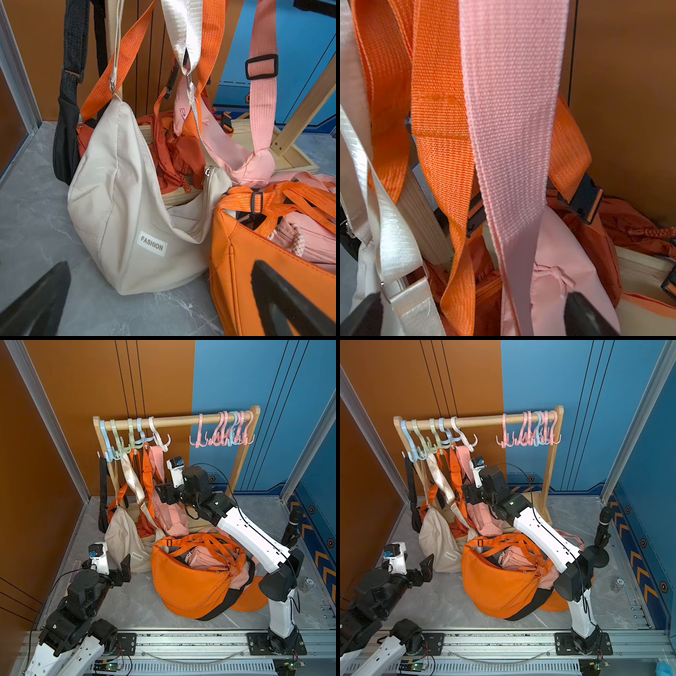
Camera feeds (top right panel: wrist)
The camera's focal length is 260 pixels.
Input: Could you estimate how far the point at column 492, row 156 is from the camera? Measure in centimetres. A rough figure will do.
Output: Around 10 cm.
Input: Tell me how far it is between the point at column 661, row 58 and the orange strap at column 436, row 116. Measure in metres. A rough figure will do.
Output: Around 0.31 m.
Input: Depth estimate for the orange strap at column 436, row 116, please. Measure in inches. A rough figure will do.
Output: Around 5 in.
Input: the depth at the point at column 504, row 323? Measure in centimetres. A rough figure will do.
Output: Around 31 cm.
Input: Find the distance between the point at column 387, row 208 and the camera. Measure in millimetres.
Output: Around 167 mm.
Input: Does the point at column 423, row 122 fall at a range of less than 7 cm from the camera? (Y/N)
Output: N.
